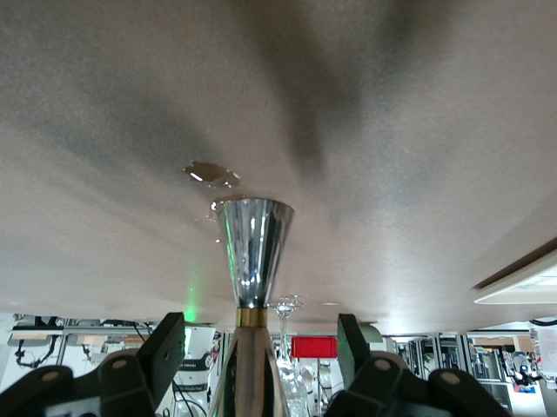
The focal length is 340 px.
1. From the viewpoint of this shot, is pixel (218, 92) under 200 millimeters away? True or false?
True.
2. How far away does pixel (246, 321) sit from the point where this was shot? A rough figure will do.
~156 millimeters.
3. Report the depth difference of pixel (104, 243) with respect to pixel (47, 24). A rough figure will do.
~161 millimeters.
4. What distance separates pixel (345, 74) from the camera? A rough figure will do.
~85 millimeters.
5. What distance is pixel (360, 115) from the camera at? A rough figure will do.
~100 millimeters.
